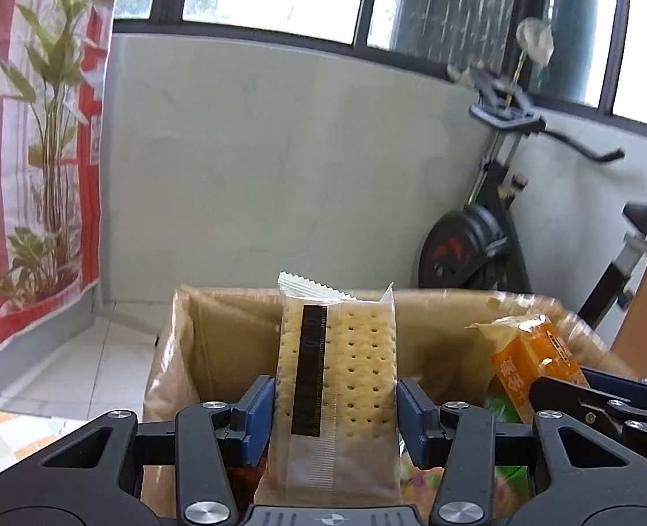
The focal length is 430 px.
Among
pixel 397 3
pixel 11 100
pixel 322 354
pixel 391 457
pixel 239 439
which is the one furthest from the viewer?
pixel 397 3

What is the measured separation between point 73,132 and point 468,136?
4.734 ft

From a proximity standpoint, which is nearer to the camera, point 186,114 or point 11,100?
point 11,100

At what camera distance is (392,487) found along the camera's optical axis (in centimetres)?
11.7

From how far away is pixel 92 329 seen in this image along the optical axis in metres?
1.319

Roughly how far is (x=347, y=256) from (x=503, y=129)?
89.6 centimetres

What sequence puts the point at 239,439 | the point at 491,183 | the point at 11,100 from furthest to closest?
1. the point at 491,183
2. the point at 11,100
3. the point at 239,439

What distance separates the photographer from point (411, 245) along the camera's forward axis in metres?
1.786

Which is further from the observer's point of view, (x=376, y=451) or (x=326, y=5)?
(x=326, y=5)

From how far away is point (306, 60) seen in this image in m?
1.401

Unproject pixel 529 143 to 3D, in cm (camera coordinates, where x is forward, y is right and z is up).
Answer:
(148.0, 79.0, 47.0)

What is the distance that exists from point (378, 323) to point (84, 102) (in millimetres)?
1205

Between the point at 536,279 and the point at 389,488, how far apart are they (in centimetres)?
151.8

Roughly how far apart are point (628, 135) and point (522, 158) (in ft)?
1.705

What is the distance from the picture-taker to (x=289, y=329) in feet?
0.490

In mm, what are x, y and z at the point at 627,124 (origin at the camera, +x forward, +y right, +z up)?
(1121, 1014, 483)

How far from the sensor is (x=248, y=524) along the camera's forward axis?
5.6 cm

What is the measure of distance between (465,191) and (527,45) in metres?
0.707

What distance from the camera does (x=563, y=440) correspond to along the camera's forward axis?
8.1cm

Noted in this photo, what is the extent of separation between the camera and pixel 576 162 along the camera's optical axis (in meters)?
1.249

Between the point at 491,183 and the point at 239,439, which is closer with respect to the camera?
the point at 239,439

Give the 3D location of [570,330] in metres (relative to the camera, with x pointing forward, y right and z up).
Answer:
(0.288, 0.190, -0.051)

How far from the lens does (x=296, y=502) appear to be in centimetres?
11.4
